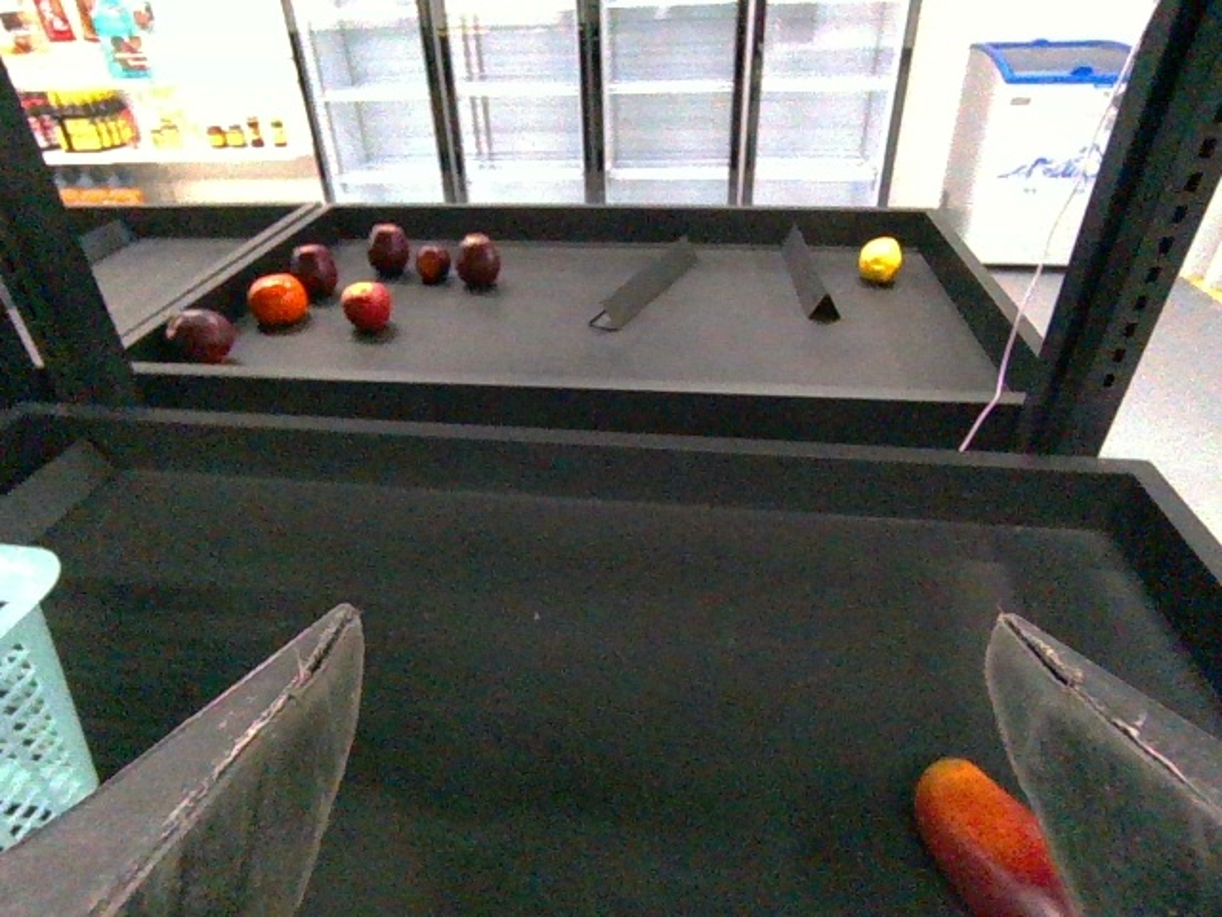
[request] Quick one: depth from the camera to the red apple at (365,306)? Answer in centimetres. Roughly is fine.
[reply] 108
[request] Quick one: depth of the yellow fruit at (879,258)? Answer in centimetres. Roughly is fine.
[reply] 120
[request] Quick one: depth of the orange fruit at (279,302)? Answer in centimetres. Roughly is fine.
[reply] 111
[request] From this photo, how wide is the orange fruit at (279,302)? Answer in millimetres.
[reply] 81
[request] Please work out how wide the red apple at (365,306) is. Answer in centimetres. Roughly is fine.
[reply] 7
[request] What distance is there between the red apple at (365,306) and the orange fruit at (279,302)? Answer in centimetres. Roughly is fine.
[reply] 14
